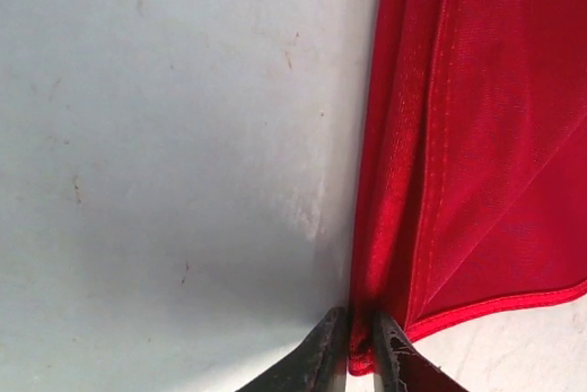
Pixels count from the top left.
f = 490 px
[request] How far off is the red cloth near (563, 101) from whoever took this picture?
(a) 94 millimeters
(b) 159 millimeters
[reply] b
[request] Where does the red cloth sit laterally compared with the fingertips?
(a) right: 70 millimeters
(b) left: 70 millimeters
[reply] a
